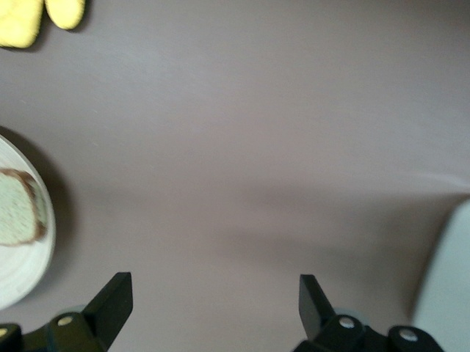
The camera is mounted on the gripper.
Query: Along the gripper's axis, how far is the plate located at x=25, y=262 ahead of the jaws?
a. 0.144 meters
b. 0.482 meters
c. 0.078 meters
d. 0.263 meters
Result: d
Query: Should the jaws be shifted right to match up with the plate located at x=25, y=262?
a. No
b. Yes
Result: a
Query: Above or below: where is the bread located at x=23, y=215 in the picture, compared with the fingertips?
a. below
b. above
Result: b
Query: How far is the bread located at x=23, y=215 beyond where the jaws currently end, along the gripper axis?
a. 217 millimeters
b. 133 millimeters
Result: a
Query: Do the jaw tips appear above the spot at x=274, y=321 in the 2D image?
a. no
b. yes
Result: b
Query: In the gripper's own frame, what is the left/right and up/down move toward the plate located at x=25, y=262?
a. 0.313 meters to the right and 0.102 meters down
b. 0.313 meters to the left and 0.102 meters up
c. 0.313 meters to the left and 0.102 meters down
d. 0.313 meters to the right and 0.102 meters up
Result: c
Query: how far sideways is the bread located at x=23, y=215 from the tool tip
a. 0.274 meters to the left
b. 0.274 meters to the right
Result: a
